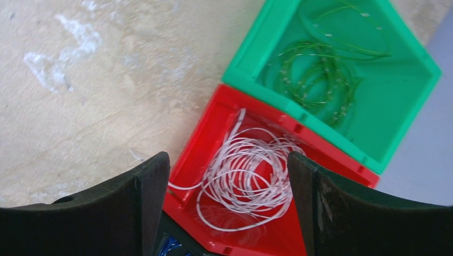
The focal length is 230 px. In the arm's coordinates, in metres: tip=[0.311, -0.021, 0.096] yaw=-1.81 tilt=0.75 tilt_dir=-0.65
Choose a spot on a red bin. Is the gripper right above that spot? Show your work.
Red bin: at (197, 154)
Spot straight below the gripper: (208, 138)
Error right in the image ≈ -0.009 m
Error up in the image ≈ -0.015 m
Image right, in the arm's axes = (cos(yaw), sin(yaw)) = (cos(-1.81), sin(-1.81)) = (-0.237, -0.972)
Image up, in the arm's axes = (-sin(yaw), cos(yaw)) = (0.972, -0.237)
Move = error right * image right + error up * image up = -0.009 * (-0.237, -0.972) + (-0.015) * (0.972, -0.237) = (-0.012, 0.012) m
Target = tip + move = (0.311, -0.021) + (-0.012, 0.012) = (0.299, -0.009) m
Distance to move = sqrt((-0.012)^2 + 0.012^2) = 0.017 m
Lined up (within 0.02 m)? 0.017 < 0.02, so yes
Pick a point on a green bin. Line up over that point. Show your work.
Green bin: at (342, 69)
Spot straight below the gripper: (208, 138)
Error right in the image ≈ 0.168 m
Error up in the image ≈ 0.058 m
Image right, in the arm's axes = (cos(yaw), sin(yaw)) = (cos(-1.81), sin(-1.81)) = (-0.237, -0.972)
Image up, in the arm's axes = (-sin(yaw), cos(yaw)) = (0.972, -0.237)
Move = error right * image right + error up * image up = 0.168 * (-0.237, -0.972) + 0.058 * (0.972, -0.237) = (0.017, -0.177) m
Target = tip + move = (0.311, -0.021) + (0.017, -0.177) = (0.328, -0.198) m
Distance to move = sqrt(0.017^2 + (-0.177)^2) = 0.178 m
Lined up to begin with (within 0.02 m)? 0.178 >= 0.02, so no
